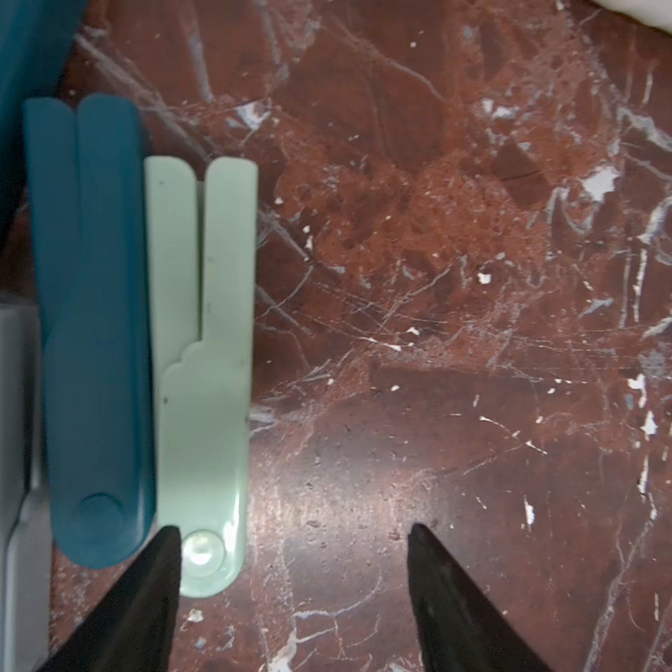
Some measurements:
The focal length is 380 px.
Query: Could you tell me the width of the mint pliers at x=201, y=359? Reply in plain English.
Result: I'd estimate 3.4 centimetres.
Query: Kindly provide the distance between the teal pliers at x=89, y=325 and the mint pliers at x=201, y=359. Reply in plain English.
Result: They're about 3.7 centimetres apart.
